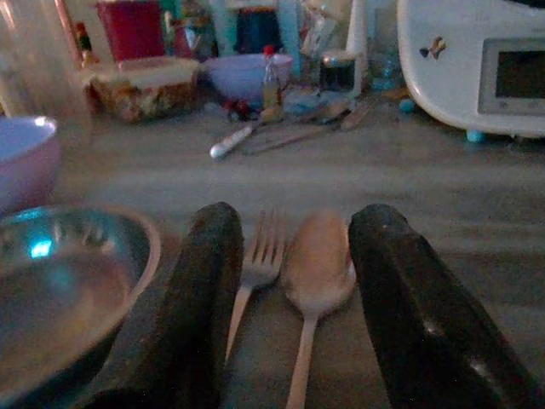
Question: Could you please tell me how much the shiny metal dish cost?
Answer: I'm afraid I can't tell its price from a photo.

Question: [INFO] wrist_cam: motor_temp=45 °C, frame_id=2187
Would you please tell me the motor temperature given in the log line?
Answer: It is 45 °C.

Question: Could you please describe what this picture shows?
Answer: Two dark gripper fingers reach over a cluttered grey surface with cutlery, a shiny metal dish, bowls, containers and a white device with a screen.

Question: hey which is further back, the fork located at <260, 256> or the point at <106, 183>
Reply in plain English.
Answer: Between the fork located at <260, 256> and the point at <106, 183>, the one lying at greater depth is the point at <106, 183>.

